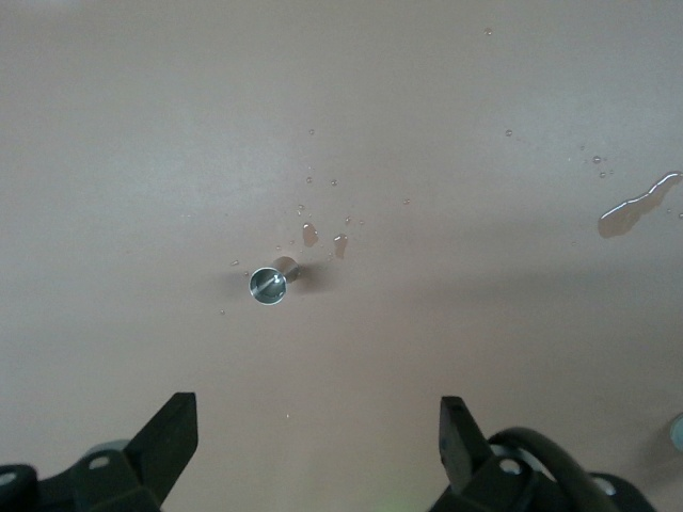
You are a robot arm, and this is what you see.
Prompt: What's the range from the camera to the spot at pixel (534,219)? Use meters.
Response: 0.611 meters

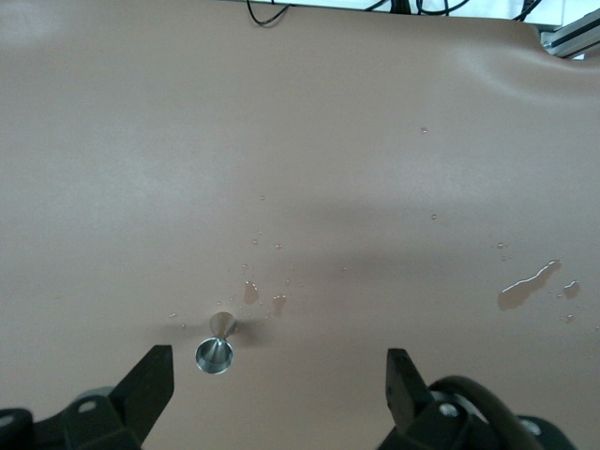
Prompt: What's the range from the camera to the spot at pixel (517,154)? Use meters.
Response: 0.612 meters

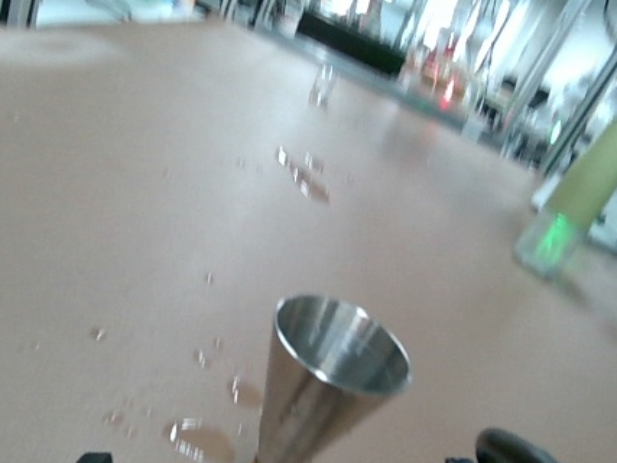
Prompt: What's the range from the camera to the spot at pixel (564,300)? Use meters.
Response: 0.734 meters

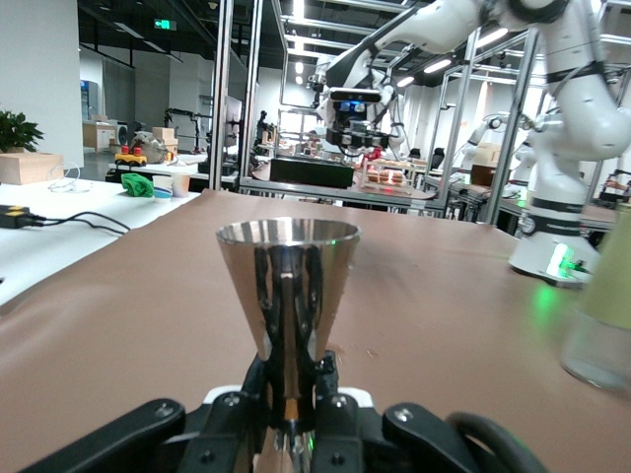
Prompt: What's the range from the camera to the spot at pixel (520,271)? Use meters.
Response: 0.969 meters

